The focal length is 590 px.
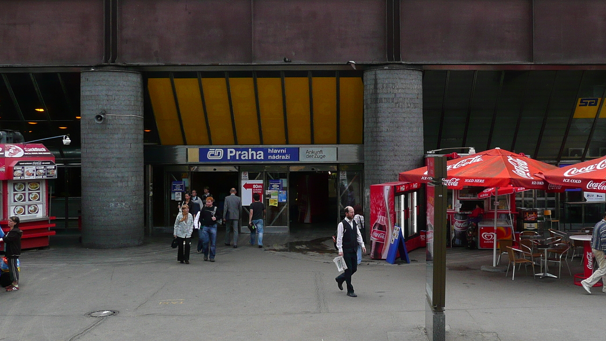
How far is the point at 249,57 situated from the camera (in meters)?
17.8

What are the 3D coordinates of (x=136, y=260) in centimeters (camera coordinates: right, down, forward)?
(-426, 230, 1581)

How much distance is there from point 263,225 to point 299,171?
2824 millimetres

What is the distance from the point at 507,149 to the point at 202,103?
10.4 metres

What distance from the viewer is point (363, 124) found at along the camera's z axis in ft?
63.0

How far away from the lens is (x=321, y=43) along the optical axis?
17.6m

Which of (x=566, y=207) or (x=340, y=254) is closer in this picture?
(x=340, y=254)

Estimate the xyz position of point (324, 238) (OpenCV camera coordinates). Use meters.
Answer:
(0.71, 2.19, 19.21)

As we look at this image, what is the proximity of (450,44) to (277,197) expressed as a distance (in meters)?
7.82

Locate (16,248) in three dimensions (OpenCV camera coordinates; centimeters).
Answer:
(-556, 151, 1215)

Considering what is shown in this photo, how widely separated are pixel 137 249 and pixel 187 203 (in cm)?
325

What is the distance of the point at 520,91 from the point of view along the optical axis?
18.4 meters

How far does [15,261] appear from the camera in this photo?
12.3 m

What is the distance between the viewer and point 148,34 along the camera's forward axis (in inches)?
705

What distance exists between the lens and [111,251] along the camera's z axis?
679 inches

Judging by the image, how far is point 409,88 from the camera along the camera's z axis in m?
17.2

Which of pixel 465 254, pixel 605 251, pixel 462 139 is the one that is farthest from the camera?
pixel 462 139

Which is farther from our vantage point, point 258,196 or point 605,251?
point 258,196

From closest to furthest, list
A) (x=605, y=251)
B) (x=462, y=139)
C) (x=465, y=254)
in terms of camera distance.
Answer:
(x=605, y=251) → (x=465, y=254) → (x=462, y=139)

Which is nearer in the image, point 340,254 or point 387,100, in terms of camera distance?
point 340,254

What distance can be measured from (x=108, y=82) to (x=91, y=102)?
763mm

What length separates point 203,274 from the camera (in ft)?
44.9

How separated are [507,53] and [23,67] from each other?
47.3ft
